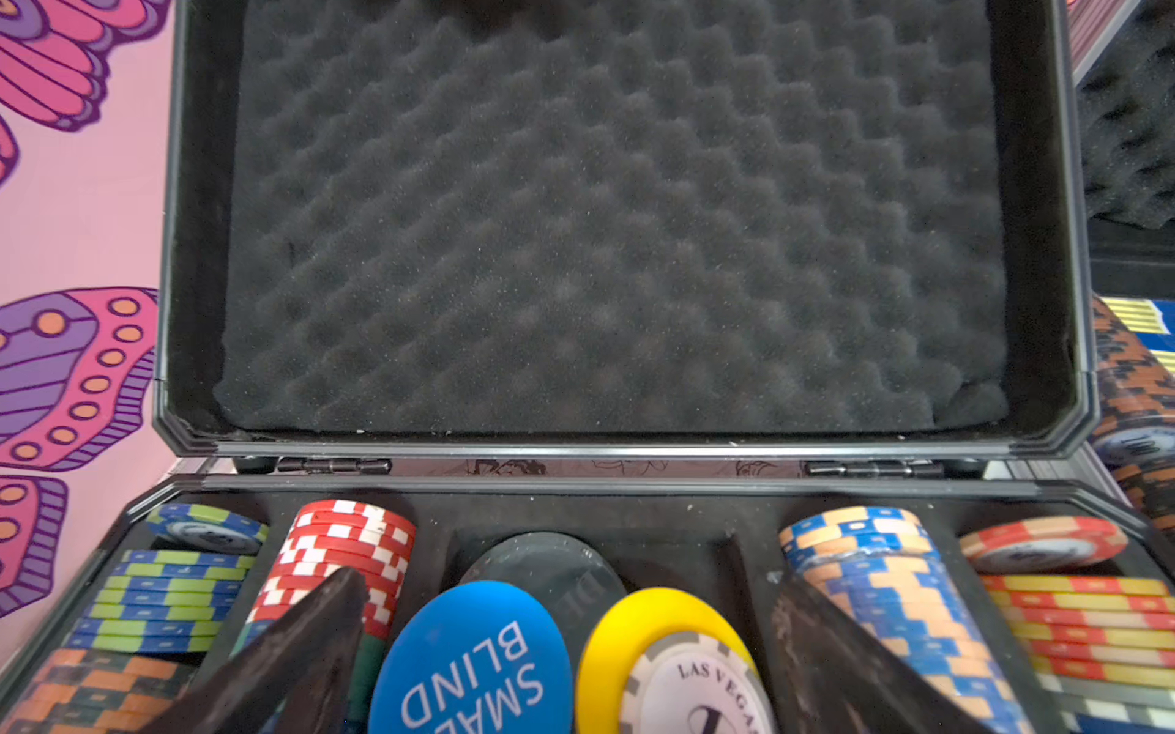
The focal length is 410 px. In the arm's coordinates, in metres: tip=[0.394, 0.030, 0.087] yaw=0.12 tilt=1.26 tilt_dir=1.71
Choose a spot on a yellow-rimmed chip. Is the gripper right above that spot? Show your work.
Yellow-rimmed chip: at (680, 673)
Spot straight below the gripper: (574, 631)
Gap right in the picture ≈ 0.026 m
Gap up in the picture ≈ -0.011 m
Picture right, in the arm's axes = (cos(yaw), sin(yaw)) = (cos(0.12), sin(0.12)) = (0.993, 0.120)
Picture up, in the arm's axes = (-sin(yaw), cos(yaw)) = (-0.120, 0.993)
Move = gap right · picture right + gap up · picture up = 0.026 · (0.993, 0.120) + (-0.011) · (-0.120, 0.993) = (0.027, -0.008) m
Target = tip + move = (0.394, 0.030) + (0.027, -0.008) = (0.421, 0.022) m
Distance to move = √(0.027² + (-0.008)²) = 0.028 m
Lined up (within 0.02 m)? 0.028 ≥ 0.02, so no
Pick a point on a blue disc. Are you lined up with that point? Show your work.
Blue disc: at (470, 661)
Spot straight below the gripper: (574, 631)
Gap right in the picture ≈ -0.026 m
Gap up in the picture ≈ -0.009 m
Picture right, in the arm's axes = (cos(yaw), sin(yaw)) = (cos(0.12), sin(0.12)) = (0.993, 0.120)
Picture up, in the arm's axes = (-sin(yaw), cos(yaw)) = (-0.120, 0.993)
Move = gap right · picture right + gap up · picture up = -0.026 · (0.993, 0.120) + (-0.009) · (-0.120, 0.993) = (-0.025, -0.012) m
Target = tip + move = (0.394, 0.030) + (-0.025, -0.012) = (0.369, 0.018) m
Distance to move = √((-0.025)² + (-0.012)²) = 0.028 m
Lined up (within 0.02 m)? 0.028 ≥ 0.02, so no
